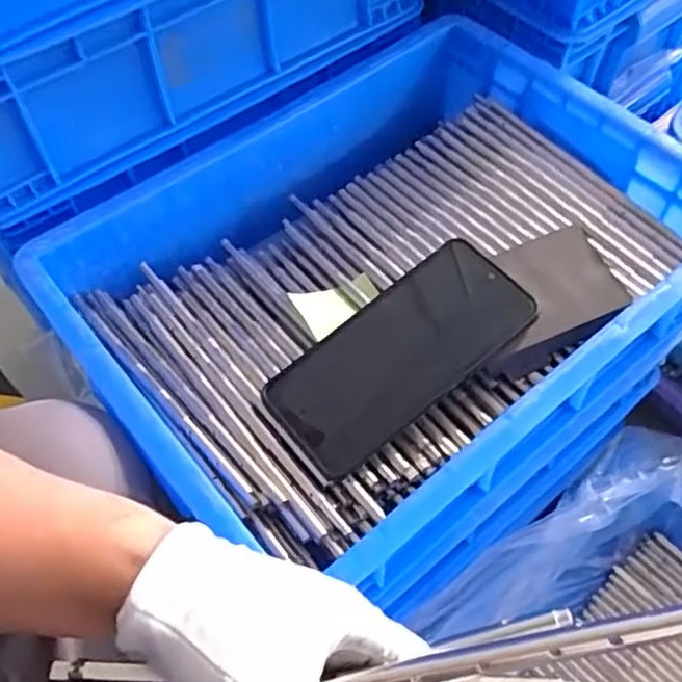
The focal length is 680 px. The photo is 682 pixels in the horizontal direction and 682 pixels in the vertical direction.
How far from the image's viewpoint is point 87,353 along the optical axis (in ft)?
1.32

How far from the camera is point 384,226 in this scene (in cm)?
49.7

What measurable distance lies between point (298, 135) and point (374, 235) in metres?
0.10

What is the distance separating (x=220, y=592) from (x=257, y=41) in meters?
0.41

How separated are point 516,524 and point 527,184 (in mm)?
252

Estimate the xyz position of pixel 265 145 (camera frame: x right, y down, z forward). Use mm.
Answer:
(-56, -145, 508)

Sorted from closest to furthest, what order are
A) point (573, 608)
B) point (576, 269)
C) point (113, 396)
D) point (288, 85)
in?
1. point (113, 396)
2. point (576, 269)
3. point (288, 85)
4. point (573, 608)

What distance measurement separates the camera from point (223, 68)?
19.89 inches

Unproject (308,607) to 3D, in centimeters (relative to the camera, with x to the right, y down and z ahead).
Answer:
(-1.2, 10.1, 25.4)

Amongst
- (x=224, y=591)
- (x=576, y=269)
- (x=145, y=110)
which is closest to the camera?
(x=224, y=591)

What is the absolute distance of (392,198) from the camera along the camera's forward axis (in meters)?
0.51

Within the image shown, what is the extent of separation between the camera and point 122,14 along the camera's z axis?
413mm

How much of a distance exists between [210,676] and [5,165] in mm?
352

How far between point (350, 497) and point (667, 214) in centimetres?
31.0

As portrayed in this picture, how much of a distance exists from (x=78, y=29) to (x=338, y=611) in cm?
35.4

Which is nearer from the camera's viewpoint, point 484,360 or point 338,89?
point 484,360

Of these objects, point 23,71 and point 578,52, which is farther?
point 578,52

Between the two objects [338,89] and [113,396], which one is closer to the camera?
[113,396]

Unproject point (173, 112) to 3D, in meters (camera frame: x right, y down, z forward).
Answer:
(-0.122, -0.165, 0.498)

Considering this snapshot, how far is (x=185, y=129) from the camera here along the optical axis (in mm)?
504

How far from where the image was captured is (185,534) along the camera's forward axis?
264mm

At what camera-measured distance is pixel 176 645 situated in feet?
0.78

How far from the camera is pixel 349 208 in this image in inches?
20.03
